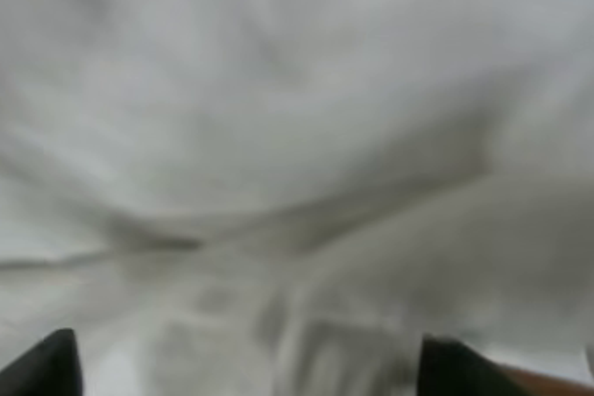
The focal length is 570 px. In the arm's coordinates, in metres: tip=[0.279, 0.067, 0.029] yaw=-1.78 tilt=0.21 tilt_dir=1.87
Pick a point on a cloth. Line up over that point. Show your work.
Cloth: at (261, 107)
Going straight down, the gripper lands at: (295, 218)
Error right in the picture ≈ -0.008 m
Error up in the picture ≈ 0.027 m
Picture right, in the arm's axes = (cos(yaw), sin(yaw)) = (cos(-1.78), sin(-1.78)) = (-0.208, -0.978)
Picture up, in the arm's axes = (-sin(yaw), cos(yaw)) = (0.978, -0.208)
Move = error right × picture right + error up × picture up = -0.008 × (-0.208, -0.978) + 0.027 × (0.978, -0.208) = (0.028, 0.002) m
Target = tip + move = (0.279, 0.067) + (0.028, 0.002) = (0.307, 0.069) m
Length of the move = √(0.028² + 0.002²) = 0.028 m
Lined up before moving (within 0.02 m)? 0.028 ≥ 0.02, so no
